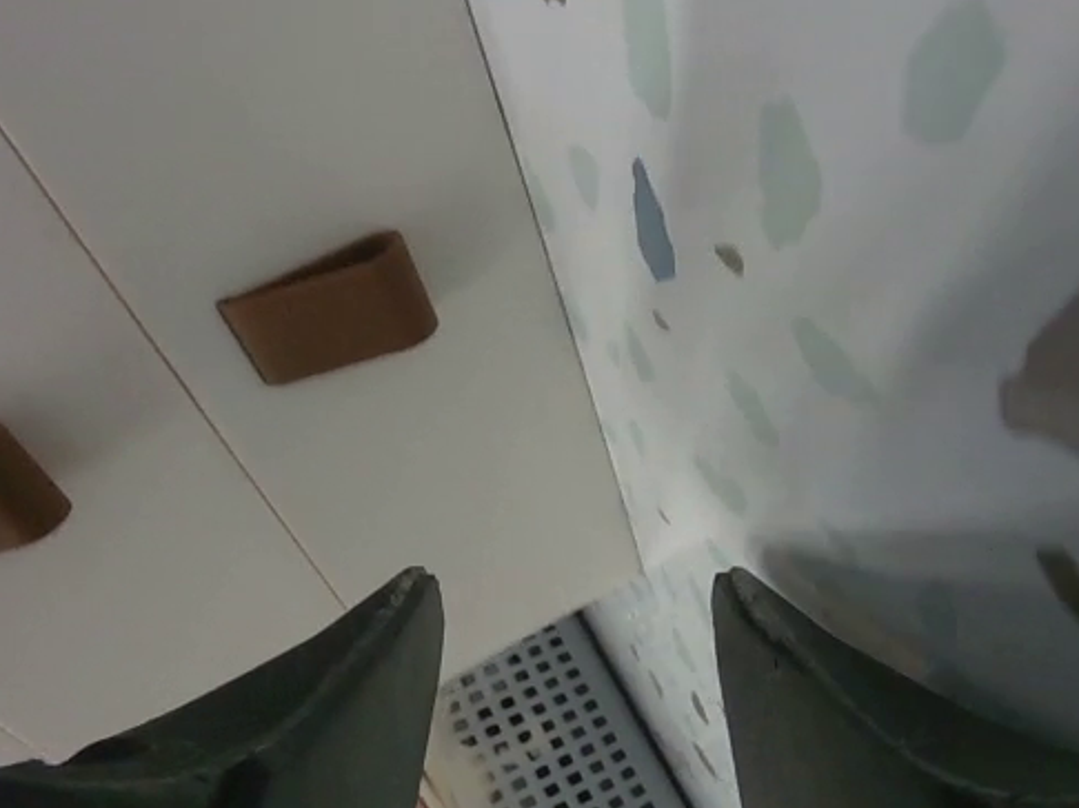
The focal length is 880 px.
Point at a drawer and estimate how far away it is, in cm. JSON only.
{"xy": [234, 103], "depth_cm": 14.3}
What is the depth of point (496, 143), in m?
0.170
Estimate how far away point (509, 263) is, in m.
0.186
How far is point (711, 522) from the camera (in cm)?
17.0
